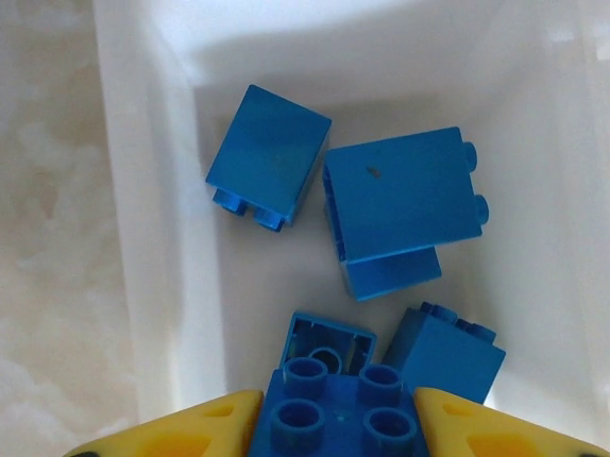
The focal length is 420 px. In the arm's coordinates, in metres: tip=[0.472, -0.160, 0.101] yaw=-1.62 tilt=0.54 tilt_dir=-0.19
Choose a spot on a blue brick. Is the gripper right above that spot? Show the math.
Blue brick: at (340, 452)
Spot straight below the gripper: (336, 411)
Error right in the picture ≈ -0.001 m
Error up in the picture ≈ 0.000 m
Picture right, in the arm's axes = (cos(yaw), sin(yaw)) = (cos(-1.62), sin(-1.62)) = (-0.049, -0.999)
Picture up, in the arm's axes = (-sin(yaw), cos(yaw)) = (0.999, -0.049)
Move = error right × picture right + error up × picture up = -0.001 × (-0.049, -0.999) + 0.000 × (0.999, -0.049) = (0.000, 0.001) m
New position = tip + move = (0.472, -0.160) + (0.000, 0.001) = (0.472, -0.159) m
Distance to move = √(0.000² + 0.001²) = 0.001 m
Lined up (within 0.02 m)? 0.001 < 0.02, so yes
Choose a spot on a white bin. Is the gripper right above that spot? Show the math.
White bin: at (150, 267)
Spot straight below the gripper: (336, 411)
Error right in the picture ≈ -0.044 m
Error up in the picture ≈ 0.033 m
Picture right, in the arm's axes = (cos(yaw), sin(yaw)) = (cos(-1.62), sin(-1.62)) = (-0.049, -0.999)
Picture up, in the arm's axes = (-sin(yaw), cos(yaw)) = (0.999, -0.049)
Move = error right × picture right + error up × picture up = -0.044 × (-0.049, -0.999) + 0.033 × (0.999, -0.049) = (0.035, 0.042) m
New position = tip + move = (0.472, -0.160) + (0.035, 0.042) = (0.507, -0.118) m
Distance to move = √(0.035² + 0.042²) = 0.055 m
Lined up (within 0.02 m)? 0.055 ≥ 0.02, so no
